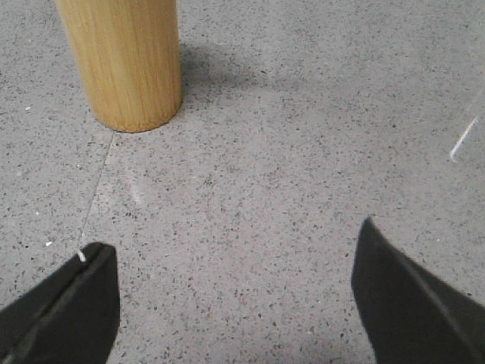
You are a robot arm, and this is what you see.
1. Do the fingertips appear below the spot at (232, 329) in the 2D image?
no
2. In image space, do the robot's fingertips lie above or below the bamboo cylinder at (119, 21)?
below
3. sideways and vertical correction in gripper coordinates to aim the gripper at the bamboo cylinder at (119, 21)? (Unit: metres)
left 0.071 m, up 0.054 m
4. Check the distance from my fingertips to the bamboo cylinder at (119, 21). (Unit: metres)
roughly 0.203 m
